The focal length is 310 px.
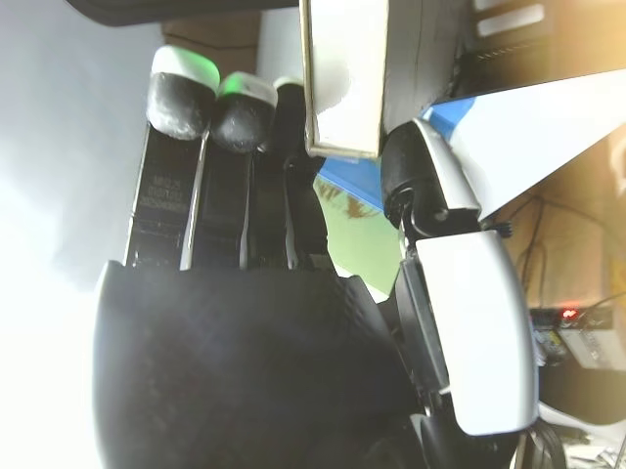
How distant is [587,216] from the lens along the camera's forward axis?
0.64 m

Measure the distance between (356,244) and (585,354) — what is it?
64.1 cm

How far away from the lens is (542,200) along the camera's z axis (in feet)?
2.42

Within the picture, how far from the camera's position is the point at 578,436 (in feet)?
2.56

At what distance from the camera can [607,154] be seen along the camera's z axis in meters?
0.69

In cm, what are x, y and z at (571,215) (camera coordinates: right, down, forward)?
(56.9, -8.1, 66.0)

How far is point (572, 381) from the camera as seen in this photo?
68.7 cm

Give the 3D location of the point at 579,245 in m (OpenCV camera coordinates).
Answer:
(0.544, -0.013, 0.612)

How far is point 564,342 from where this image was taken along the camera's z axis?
0.62 metres

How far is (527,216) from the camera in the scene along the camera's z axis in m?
0.76

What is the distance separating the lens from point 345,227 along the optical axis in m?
0.30

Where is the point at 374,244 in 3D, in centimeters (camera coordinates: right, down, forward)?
(5.9, -0.7, 30.7)

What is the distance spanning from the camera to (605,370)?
0.61m

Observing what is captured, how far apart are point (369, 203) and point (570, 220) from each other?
61.0 centimetres
